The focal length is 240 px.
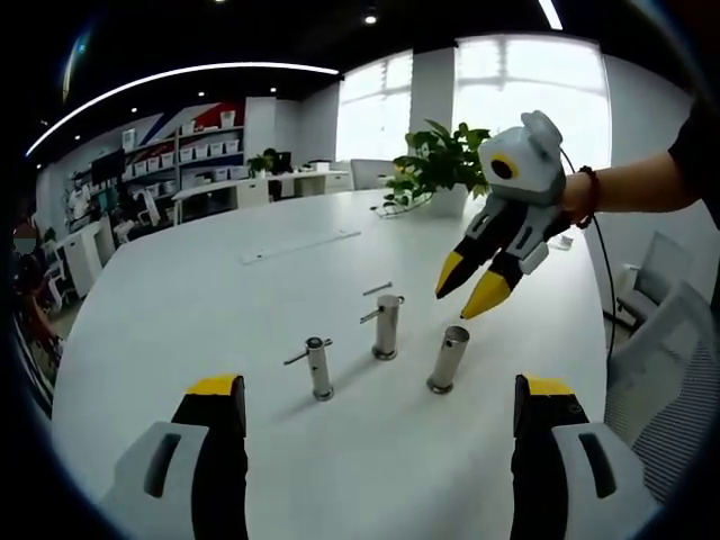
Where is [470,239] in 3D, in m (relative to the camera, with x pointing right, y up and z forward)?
(0.096, 0.035, 0.223)

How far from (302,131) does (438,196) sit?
5655 mm

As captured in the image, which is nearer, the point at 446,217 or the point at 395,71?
the point at 446,217

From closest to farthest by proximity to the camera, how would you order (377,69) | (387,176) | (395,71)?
(387,176) < (395,71) < (377,69)

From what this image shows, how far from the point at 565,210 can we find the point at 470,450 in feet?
0.781

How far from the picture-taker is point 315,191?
11.160 ft

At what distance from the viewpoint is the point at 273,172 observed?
3235mm

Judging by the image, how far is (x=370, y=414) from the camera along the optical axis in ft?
0.557

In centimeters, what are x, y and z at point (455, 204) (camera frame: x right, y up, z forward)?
(28.6, 24.6, 78.5)

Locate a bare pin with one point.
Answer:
(448, 360)

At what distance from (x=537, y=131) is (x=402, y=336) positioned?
9.72 inches

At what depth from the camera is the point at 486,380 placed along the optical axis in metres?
0.198

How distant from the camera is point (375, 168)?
1753mm

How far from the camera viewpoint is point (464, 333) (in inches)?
6.68

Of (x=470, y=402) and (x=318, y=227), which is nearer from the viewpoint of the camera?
(x=470, y=402)

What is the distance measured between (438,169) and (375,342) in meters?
0.679

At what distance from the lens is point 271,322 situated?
0.267m

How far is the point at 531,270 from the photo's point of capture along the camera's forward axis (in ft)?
0.586
